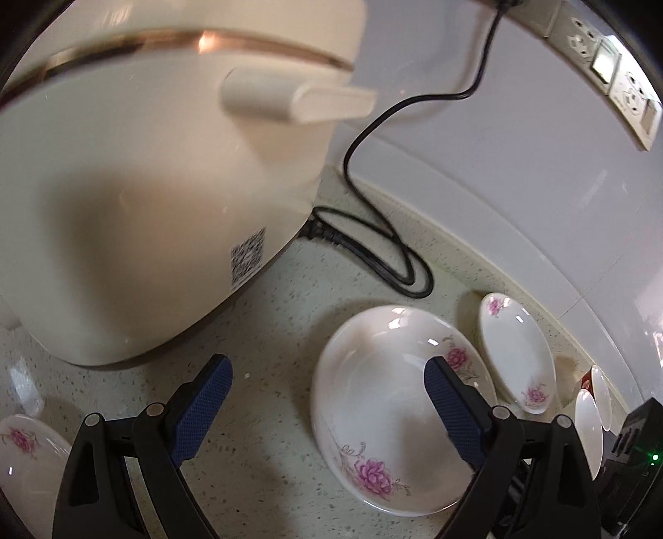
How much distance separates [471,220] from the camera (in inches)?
8.10

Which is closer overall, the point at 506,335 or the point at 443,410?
the point at 443,410

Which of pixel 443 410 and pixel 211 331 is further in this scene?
pixel 211 331

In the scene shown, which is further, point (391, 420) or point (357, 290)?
point (357, 290)

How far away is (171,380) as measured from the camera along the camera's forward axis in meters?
0.13

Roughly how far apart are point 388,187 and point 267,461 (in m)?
0.24

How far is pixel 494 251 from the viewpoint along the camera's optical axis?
20.8cm

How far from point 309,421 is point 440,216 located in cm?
20.6

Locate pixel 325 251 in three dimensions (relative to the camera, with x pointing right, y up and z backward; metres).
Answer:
(-0.001, 0.029, -0.230)

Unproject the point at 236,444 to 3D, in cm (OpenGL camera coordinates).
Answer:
(-5.0, -8.9, -11.4)

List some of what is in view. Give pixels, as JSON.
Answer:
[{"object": "cream rice cooker", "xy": [145, 186]}]

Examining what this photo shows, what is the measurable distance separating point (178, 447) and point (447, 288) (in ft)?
0.88

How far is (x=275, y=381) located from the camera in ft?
0.48

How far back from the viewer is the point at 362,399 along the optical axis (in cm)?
15.2

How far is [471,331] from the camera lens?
0.23 meters

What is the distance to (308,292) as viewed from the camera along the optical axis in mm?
196

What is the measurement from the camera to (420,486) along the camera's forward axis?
4.71 inches

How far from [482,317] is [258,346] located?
221 millimetres
